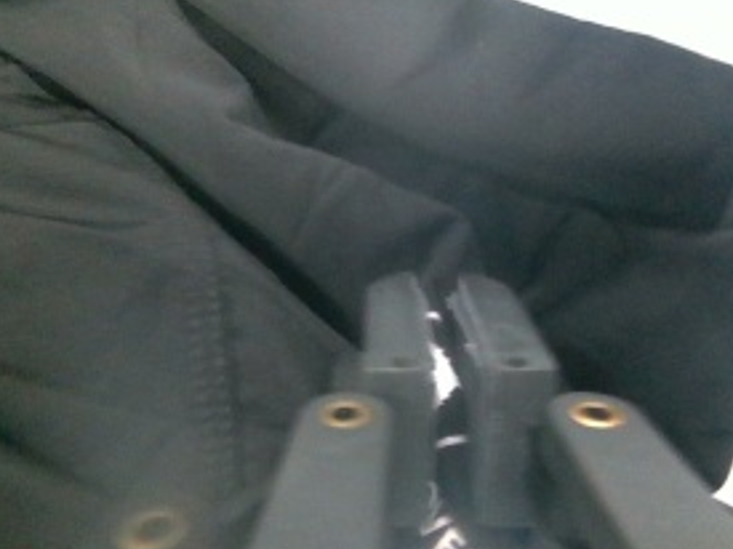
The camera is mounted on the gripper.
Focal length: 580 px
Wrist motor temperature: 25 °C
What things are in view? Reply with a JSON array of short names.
["dark cloth", "gripper", "white background"]
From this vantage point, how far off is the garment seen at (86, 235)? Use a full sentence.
The range from the camera to the garment seen at (86, 235) is 13.5 centimeters.
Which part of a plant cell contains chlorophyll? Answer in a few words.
The chloroplasts
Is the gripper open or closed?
Nearly closed
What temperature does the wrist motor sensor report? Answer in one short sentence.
The wrist motor is at 25 °C.
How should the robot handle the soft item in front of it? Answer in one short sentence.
Pinch a fold firmly and lift it slowly so it doesn't snag or slip.
